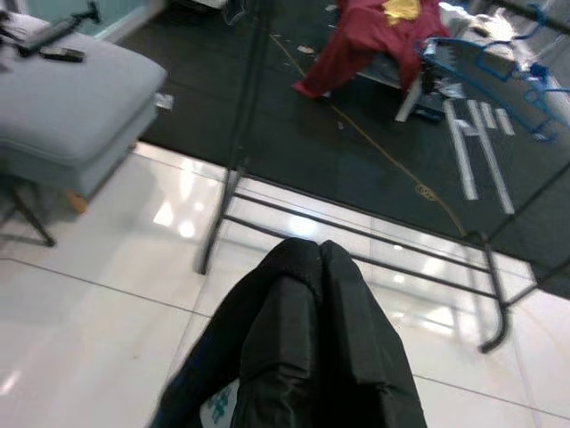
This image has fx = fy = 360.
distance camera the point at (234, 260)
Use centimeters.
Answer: 112.5 centimeters
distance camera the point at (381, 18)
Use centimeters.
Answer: 156.2 centimeters
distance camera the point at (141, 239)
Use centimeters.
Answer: 108.8 centimeters
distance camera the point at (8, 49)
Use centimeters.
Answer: 96.2 centimeters
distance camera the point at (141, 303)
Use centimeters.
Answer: 97.1 centimeters
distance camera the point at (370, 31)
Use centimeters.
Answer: 154.7 centimeters
